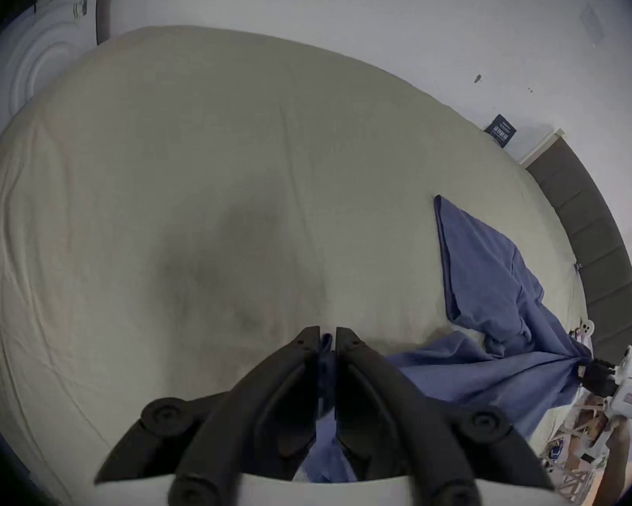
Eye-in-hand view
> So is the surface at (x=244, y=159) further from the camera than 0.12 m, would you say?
Yes.
